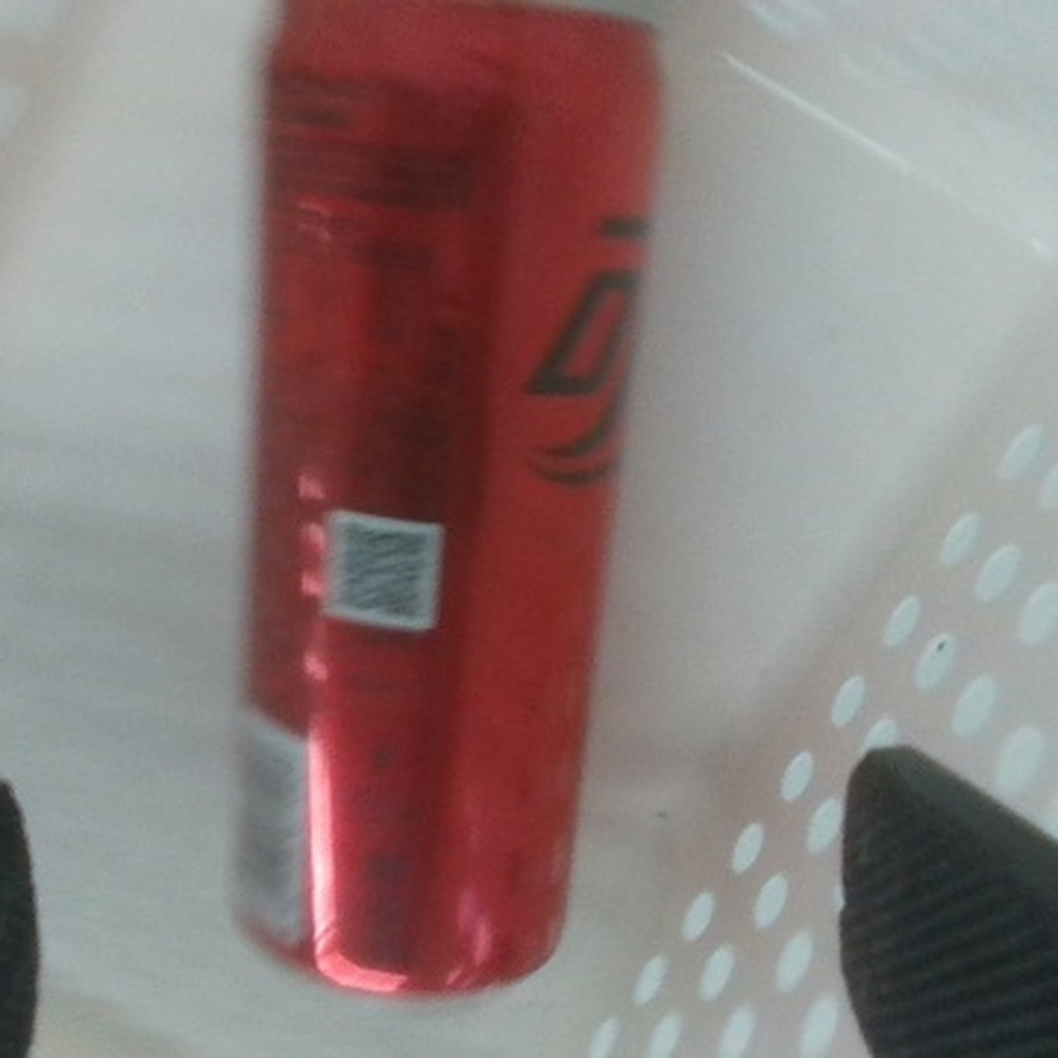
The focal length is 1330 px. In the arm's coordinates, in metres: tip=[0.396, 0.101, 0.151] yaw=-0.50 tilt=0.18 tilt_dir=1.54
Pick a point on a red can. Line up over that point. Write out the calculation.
Red can: at (424, 862)
Going straight down, the gripper lands at: (481, 637)
Gap right in the image ≈ -0.010 m
Gap up in the image ≈ -0.035 m
Image right, in the arm's axes = (cos(yaw), sin(yaw)) = (cos(-0.50), sin(-0.50)) = (0.878, -0.479)
Image up, in the arm's axes = (-sin(yaw), cos(yaw)) = (0.479, 0.878)
Move = gap right × image right + gap up × image up = -0.010 × (0.878, -0.479) + (-0.035) × (0.479, 0.878) = (-0.026, -0.026) m
Target = tip + move = (0.396, 0.101) + (-0.026, -0.026) = (0.370, 0.075) m
Length of the move = √((-0.026)² + (-0.026)²) = 0.037 m
Already lined up (within 0.02 m)? 0.037 ≥ 0.02, so no
